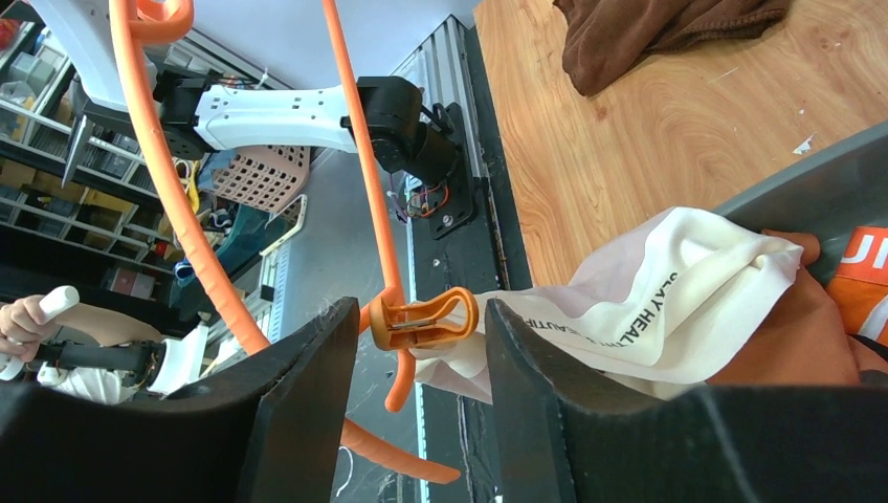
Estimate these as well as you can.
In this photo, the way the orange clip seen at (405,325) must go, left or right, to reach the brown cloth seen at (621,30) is right.
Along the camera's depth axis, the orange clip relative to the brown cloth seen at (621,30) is closer.
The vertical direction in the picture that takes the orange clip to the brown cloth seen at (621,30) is up.
